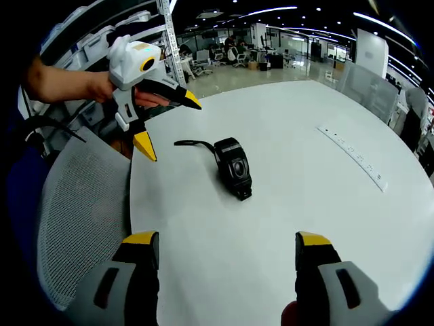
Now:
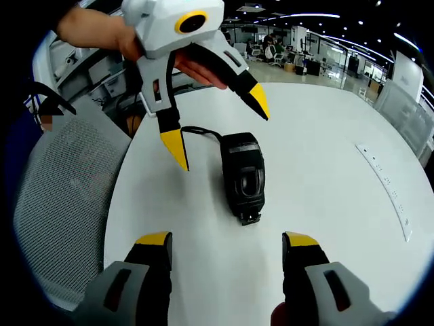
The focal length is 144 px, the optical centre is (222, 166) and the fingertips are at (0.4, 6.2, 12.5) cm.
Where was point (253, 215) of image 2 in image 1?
[247, 191]
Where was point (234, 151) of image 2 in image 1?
[225, 151]
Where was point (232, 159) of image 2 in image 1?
[225, 156]
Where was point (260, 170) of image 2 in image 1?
[244, 159]
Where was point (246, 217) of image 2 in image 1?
[242, 193]
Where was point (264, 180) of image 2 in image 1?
[248, 166]
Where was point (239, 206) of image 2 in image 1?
[235, 186]
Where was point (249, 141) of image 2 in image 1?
[233, 143]
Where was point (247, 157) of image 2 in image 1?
[234, 153]
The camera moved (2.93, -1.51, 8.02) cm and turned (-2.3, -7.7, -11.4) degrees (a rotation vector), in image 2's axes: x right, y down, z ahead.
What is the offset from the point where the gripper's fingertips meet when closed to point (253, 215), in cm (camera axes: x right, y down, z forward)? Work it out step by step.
In image 1: (247, 191)
Lens distortion: too large to triangulate
Depth by eye ≈ 16.5 cm
Right of the camera ≈ 3.8 cm
Down from the camera ≈ 5.9 cm
From the fingertips = (right, down, depth) - fingertips = (3.8, 5.9, 16.5) - (0.4, 6.2, 12.5) = (3.4, -0.3, 4.0) cm
Between the fingers? no
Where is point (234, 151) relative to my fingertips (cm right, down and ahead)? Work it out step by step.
In image 1: (225, 151)
Lens distortion: small
With the camera's turn undone = (225, 151) rotated by (2.3, 7.7, 11.4) degrees = (248, 148)
Shift in x = 248 - 234 = 14 px
Pixels from centre = 248 - 222 = 26 px
Depth = (focal length × move right - pixels from centre × move ahead) / shift = (144 × 2.93 - 26 × 8.02) / 14 = (421.92 - 208.52) / 14 = 213.4 / 14 = 15.2 cm
Right of the camera = (x - centre x) × depth / focal length = (234 - 222) × 15.2 / 144 = 1.3 cm
Down from the camera = (y - centre y) × depth / focal length = (151 - 166) × 15.2 / 144 = -1.6 cm
From the fingertips = (right, down, depth) - fingertips = (1.3, -1.6, 15.2) - (0.4, 6.2, 12.5) = (0.9, -7.8, 2.7) cm
Between the fingers? no
